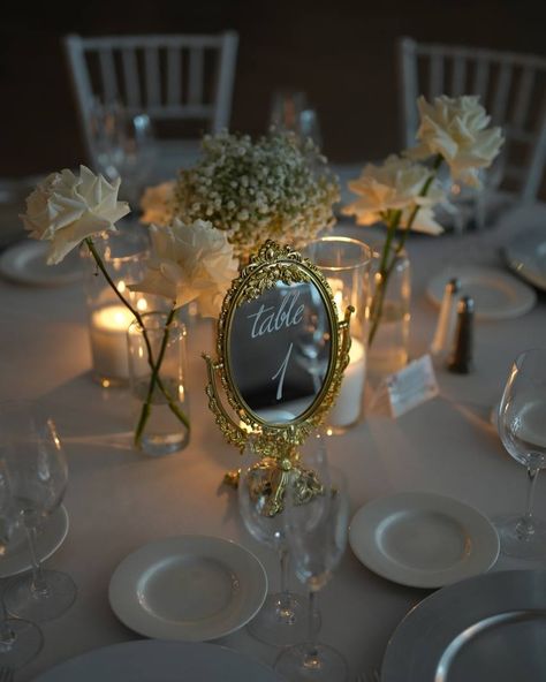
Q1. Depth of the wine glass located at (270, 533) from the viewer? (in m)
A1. 1.31

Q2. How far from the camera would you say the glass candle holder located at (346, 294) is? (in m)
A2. 1.58

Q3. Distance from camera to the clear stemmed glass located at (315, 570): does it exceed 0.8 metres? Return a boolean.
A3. true

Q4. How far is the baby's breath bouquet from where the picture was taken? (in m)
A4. 1.51

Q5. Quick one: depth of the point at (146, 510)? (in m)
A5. 1.48

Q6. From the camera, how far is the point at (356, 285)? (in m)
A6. 1.58

